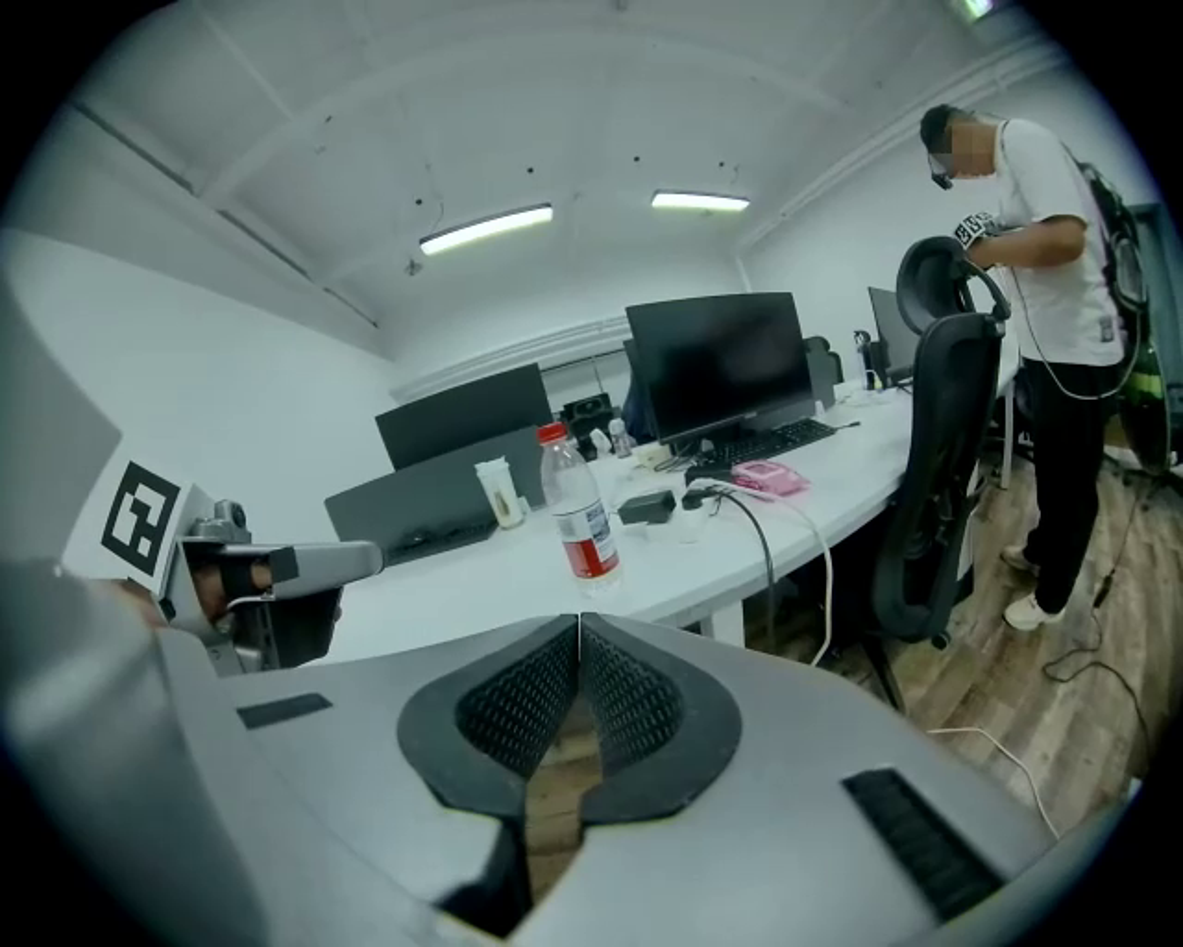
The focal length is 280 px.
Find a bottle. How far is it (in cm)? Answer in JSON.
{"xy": [579, 504], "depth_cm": 31.7}
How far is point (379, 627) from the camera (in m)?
0.40
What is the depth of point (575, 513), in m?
0.32
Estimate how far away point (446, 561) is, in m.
0.64
